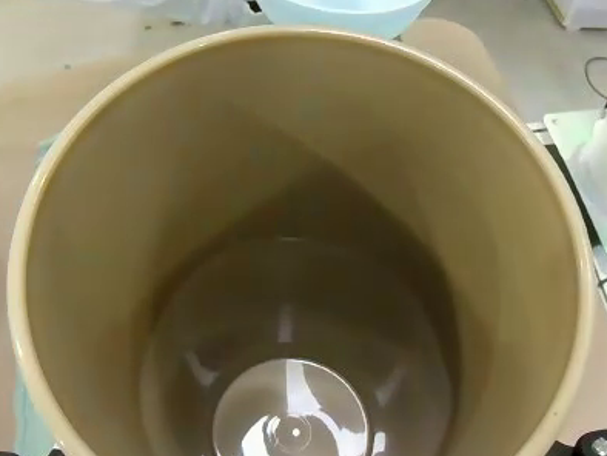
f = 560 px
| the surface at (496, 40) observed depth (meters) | 1.9 |
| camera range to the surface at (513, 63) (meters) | 1.8 |
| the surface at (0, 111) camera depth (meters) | 0.6 |
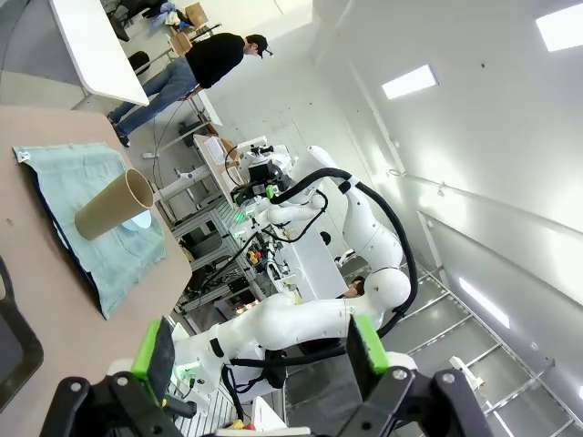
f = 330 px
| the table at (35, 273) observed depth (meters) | 0.4 |
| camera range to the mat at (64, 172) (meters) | 0.6 |
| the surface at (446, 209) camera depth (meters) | 3.0 |
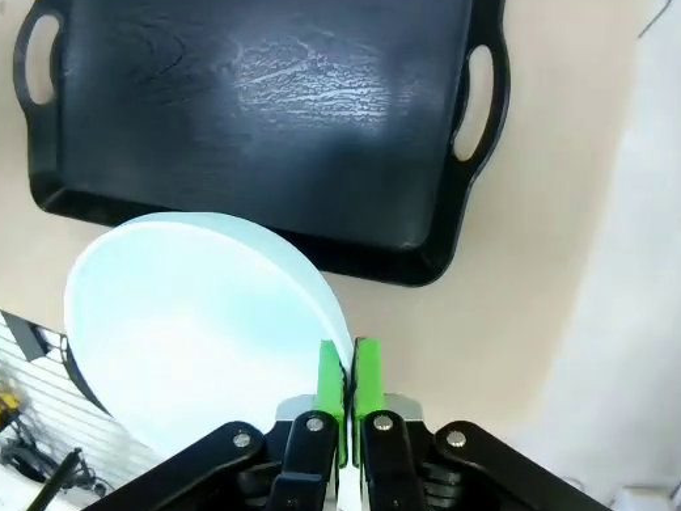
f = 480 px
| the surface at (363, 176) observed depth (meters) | 0.4 |
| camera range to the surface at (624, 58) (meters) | 0.3 |
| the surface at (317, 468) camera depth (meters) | 0.1 |
